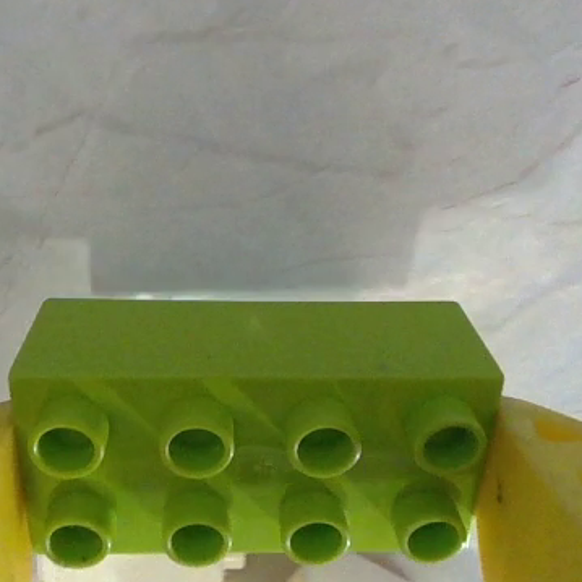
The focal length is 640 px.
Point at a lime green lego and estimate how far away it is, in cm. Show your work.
Pixel: (196, 432)
Opposite edges: (17, 433), (490, 433)
Size in the image = 490 - 17 = 473 px
Real size ≈ 6.0 cm
Depth = focal length × real size / size in the image = 640 × 6.0 / 473 = 8.1 cm
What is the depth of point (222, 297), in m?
0.129
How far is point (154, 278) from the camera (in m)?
0.127
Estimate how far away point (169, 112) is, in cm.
11.7
